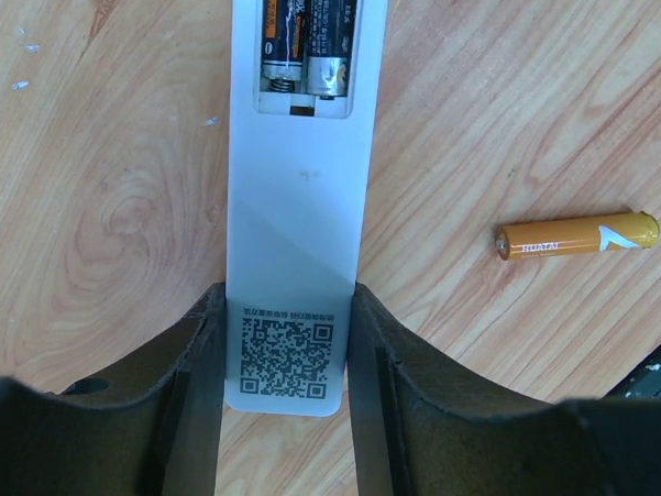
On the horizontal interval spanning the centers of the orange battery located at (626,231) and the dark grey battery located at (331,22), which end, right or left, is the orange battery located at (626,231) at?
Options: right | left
right
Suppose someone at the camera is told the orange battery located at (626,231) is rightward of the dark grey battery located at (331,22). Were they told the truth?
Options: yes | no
yes
